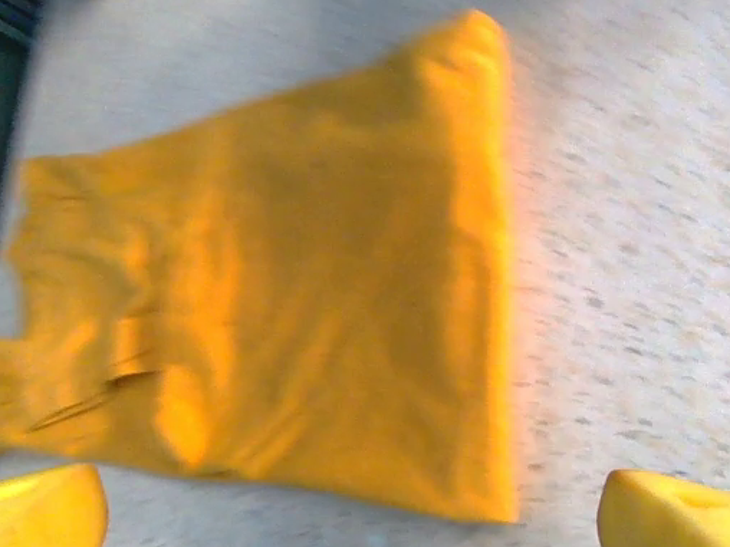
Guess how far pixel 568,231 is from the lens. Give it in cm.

23.3 cm

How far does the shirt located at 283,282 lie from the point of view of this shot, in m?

0.300 m

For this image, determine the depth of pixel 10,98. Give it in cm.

56.0 cm

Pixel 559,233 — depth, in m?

0.235 m

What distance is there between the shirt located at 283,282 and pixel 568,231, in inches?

5.7 in

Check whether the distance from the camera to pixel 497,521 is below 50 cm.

Yes

